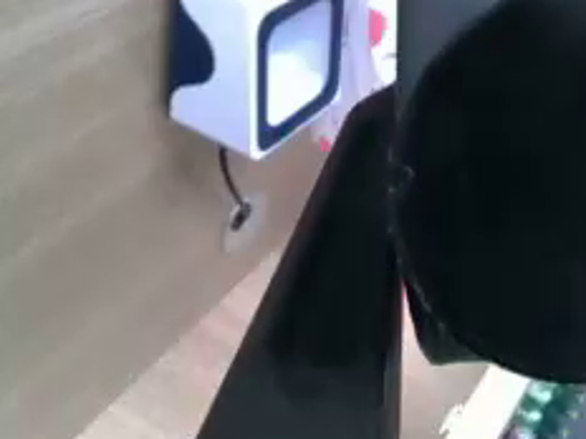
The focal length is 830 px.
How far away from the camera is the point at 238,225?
70.2cm

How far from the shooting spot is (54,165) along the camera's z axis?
465 mm

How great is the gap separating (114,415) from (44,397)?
0.092 meters

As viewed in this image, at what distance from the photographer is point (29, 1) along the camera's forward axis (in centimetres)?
38.5

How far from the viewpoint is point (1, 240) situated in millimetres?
463

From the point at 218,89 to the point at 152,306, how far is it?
0.753 ft

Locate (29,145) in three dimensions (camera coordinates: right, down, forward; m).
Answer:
(-0.126, -0.038, 0.439)

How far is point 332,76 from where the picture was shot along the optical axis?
52.8cm

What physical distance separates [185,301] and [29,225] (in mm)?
237

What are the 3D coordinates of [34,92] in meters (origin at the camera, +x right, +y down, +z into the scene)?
(-0.119, -0.062, 0.421)

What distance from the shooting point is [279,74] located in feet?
1.560

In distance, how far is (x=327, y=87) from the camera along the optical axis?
0.531m

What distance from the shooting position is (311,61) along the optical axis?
501mm

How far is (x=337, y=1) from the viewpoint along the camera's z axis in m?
0.494

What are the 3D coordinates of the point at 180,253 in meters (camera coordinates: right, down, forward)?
(-0.078, 0.023, 0.645)
